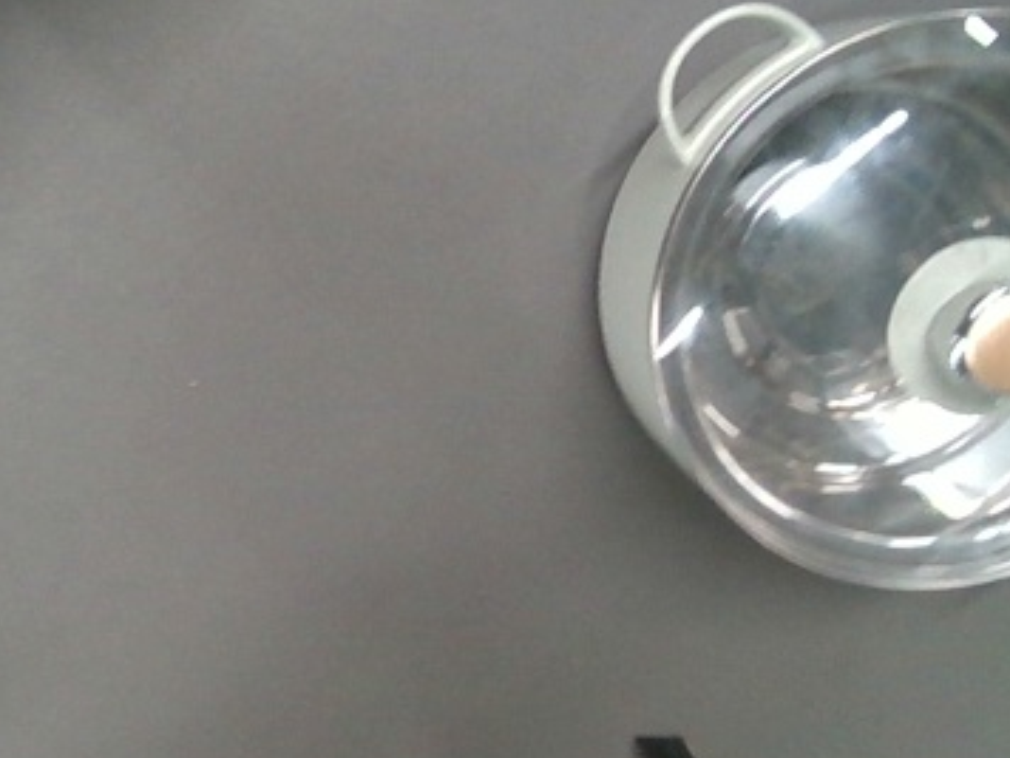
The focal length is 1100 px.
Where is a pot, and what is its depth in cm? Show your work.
Location: (923, 276)
Edges: (916, 587), (929, 16)
Apparent size = √((929 − 916)² + (587 − 16)²) = 571 px
Physical size ≈ 22.9 cm
Depth = focal length × physical size / apparent size = 1100 × 22.9 / 571 = 44.1 cm
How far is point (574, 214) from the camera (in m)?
0.572
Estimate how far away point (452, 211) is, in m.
0.574
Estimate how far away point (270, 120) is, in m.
0.568
